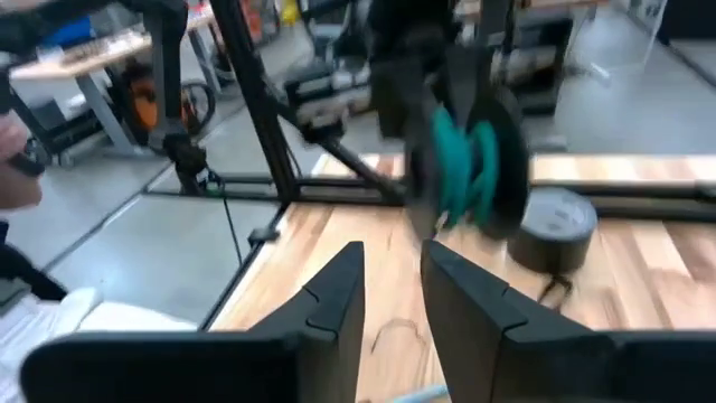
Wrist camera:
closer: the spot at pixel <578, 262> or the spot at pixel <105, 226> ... The spot at pixel <578, 262>.
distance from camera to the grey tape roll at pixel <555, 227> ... 0.46 meters.
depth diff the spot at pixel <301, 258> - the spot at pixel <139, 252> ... -1.36 meters.
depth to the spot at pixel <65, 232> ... 2.24 meters.
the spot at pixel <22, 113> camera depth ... 2.85 meters.
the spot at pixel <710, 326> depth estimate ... 0.40 meters.
